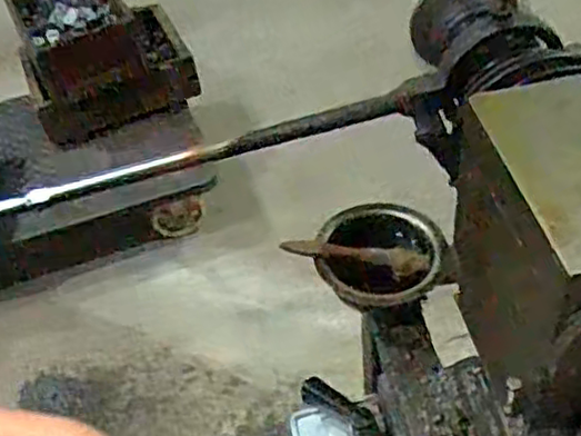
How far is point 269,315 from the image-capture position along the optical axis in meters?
1.64

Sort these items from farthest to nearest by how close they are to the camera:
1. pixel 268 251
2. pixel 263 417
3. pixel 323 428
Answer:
pixel 268 251, pixel 263 417, pixel 323 428

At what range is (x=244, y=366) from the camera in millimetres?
1558

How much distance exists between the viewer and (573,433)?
0.51m

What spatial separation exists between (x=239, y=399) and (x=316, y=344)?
200mm

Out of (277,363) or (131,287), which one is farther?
(131,287)

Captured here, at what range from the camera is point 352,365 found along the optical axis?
152.0 cm

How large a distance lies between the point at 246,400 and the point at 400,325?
843 millimetres

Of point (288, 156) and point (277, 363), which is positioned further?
point (288, 156)

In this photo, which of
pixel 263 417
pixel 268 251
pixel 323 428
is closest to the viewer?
pixel 323 428

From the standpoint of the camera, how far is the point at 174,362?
1.59 meters

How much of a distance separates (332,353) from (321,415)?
2.677 feet

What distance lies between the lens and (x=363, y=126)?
1654 mm

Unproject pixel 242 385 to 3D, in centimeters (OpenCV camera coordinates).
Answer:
(-10.1, 35.5, 153.5)

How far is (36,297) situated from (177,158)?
4.035ft

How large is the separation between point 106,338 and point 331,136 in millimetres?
698

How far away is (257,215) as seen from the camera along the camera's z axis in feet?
6.21

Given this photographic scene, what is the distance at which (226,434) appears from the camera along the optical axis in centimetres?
146.9

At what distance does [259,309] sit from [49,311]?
0.51 meters

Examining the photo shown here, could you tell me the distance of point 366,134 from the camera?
5.482ft

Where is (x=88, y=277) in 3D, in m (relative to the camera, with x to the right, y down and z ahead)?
(-0.496, 0.146, 1.768)

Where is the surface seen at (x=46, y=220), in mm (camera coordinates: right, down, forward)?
(-556, 6, 1637)
